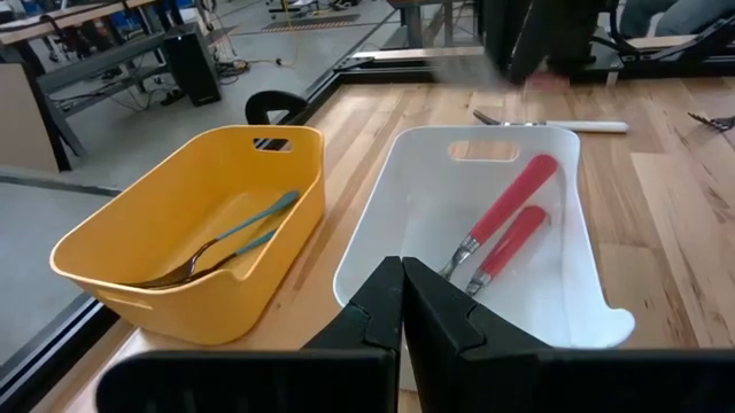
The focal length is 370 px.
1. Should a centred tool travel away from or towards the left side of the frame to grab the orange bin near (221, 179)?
Towards
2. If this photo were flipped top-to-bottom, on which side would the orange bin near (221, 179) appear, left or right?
Left
